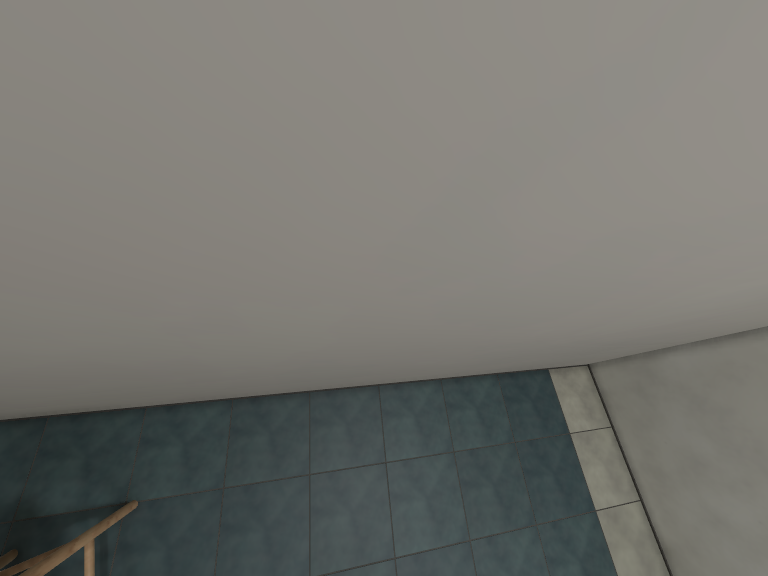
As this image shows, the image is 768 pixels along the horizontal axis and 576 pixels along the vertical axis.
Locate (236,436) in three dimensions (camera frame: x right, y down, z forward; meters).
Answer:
(-0.569, 0.572, 1.083)

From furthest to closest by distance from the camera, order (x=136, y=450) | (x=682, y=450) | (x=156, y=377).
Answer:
(x=682, y=450) > (x=136, y=450) > (x=156, y=377)

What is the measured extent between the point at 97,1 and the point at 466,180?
6.33 inches

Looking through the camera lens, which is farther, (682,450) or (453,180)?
(682,450)

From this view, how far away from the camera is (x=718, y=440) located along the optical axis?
3.342 feet

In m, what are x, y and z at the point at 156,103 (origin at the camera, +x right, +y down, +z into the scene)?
(-0.090, -0.073, 0.111)

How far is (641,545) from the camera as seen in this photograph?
1194 mm

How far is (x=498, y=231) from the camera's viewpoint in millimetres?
223

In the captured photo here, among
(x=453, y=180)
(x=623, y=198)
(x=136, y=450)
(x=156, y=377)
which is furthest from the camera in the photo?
(x=136, y=450)

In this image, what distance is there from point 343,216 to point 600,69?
0.14m

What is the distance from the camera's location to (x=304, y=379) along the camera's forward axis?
87.2 cm

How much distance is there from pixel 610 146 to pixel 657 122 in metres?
0.02

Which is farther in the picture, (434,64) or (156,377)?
(156,377)

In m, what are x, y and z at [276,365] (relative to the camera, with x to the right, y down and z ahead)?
(-0.238, 0.172, 0.622)

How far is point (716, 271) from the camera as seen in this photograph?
36.6cm

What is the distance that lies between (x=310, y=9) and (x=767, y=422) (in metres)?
1.59

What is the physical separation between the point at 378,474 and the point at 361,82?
130.3 centimetres

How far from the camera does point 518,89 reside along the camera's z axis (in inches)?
4.79

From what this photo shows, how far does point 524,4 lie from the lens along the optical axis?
0.10 meters

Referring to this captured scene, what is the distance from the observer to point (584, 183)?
182 mm

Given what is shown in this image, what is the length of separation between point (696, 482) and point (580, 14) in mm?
1721

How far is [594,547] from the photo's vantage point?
115.8cm
